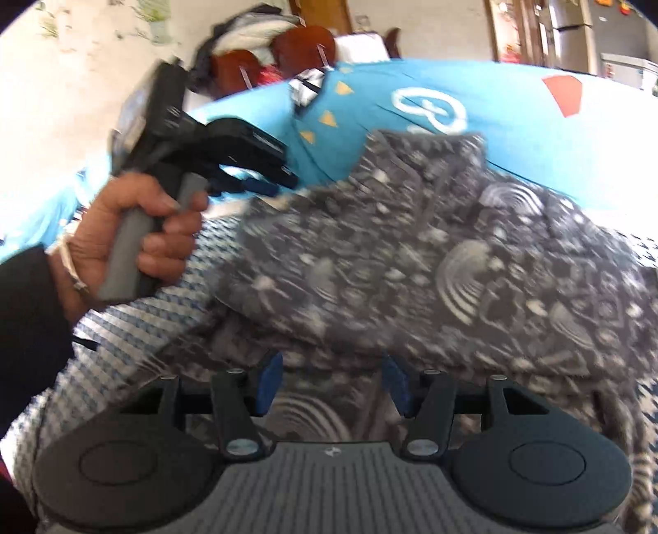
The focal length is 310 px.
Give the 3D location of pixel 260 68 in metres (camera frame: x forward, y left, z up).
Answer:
(1.318, 0.378, 1.168)

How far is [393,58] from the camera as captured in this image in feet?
4.914

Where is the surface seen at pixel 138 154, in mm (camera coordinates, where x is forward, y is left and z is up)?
(176, 140, 95)

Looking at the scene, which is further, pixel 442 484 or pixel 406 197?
pixel 406 197

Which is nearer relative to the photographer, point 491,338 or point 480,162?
point 491,338

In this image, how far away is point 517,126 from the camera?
0.260 meters

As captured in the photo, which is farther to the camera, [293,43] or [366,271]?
[293,43]

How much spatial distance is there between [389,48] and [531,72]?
5.765 ft

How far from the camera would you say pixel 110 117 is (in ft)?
3.133

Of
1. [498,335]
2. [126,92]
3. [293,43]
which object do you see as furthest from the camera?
[293,43]

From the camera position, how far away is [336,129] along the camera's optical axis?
344mm

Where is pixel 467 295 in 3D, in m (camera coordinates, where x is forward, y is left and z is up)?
(0.191, -0.091, -0.006)

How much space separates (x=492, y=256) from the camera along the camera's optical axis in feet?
0.676

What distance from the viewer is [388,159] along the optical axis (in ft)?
1.051

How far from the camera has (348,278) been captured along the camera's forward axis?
0.237 meters

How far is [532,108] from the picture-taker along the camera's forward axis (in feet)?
0.797

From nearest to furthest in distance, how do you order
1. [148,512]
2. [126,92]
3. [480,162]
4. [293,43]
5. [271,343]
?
[148,512] < [271,343] < [480,162] < [126,92] < [293,43]

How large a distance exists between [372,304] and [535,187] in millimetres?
228

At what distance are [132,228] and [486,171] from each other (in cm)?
31.9

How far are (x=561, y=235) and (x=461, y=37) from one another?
3.913 metres

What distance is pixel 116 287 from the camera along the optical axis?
167 mm

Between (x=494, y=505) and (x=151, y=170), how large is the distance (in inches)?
9.82

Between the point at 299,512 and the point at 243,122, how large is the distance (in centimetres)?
23.0
